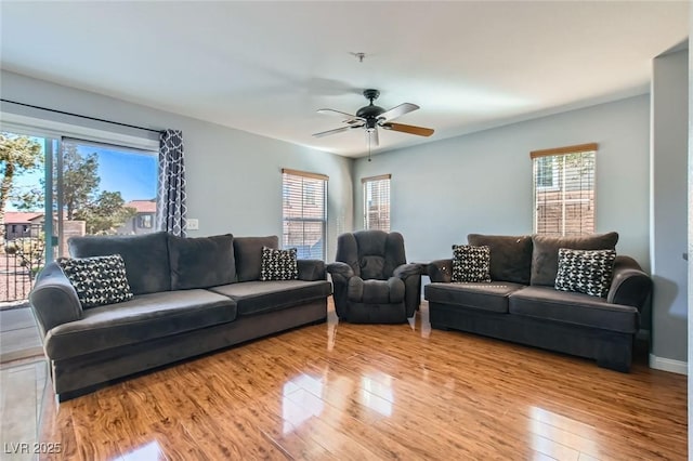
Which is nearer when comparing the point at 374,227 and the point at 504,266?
the point at 504,266

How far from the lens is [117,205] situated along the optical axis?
11.4ft

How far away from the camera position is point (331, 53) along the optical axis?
7.92ft

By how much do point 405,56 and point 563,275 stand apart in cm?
248

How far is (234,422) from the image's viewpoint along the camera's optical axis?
5.95 ft

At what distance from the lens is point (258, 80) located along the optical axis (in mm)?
2865

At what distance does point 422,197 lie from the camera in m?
5.00

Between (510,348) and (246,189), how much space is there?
12.2ft

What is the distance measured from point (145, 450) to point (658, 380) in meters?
3.37

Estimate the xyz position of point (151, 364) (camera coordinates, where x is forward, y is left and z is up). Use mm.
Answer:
(2406, 1489, -1019)

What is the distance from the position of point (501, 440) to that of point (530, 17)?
8.20 feet

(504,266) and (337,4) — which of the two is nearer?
(337,4)

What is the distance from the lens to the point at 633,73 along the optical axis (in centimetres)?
274

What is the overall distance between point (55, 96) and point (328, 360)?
3.48 metres

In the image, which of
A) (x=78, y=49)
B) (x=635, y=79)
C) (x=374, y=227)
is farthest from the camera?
(x=374, y=227)

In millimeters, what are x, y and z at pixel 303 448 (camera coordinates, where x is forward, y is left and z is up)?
(1601, 217, -1105)

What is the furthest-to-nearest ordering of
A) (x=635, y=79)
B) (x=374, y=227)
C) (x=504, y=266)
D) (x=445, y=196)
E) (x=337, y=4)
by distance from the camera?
1. (x=374, y=227)
2. (x=445, y=196)
3. (x=504, y=266)
4. (x=635, y=79)
5. (x=337, y=4)

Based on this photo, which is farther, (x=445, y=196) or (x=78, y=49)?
(x=445, y=196)

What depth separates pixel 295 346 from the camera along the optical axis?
299cm

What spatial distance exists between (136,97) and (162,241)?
59.8 inches

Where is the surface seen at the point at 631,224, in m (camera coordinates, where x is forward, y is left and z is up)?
(3.28, -2.96, 0.06)

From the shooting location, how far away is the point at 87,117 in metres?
3.10

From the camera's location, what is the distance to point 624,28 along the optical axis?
212cm
